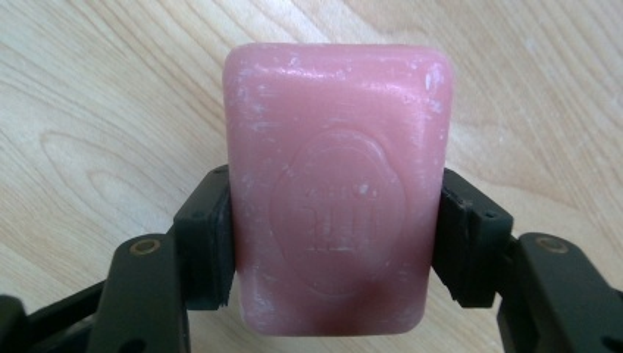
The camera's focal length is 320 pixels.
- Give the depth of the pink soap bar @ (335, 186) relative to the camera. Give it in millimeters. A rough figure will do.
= 70
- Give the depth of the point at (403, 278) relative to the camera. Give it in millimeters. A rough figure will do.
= 77
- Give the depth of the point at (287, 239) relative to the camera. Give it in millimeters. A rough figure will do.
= 73
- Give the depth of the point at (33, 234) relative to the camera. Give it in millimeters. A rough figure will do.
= 123
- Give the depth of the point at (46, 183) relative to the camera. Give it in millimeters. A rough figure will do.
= 120
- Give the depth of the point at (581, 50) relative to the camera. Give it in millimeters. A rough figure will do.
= 119
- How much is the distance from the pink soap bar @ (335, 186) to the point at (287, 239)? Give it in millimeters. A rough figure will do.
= 17
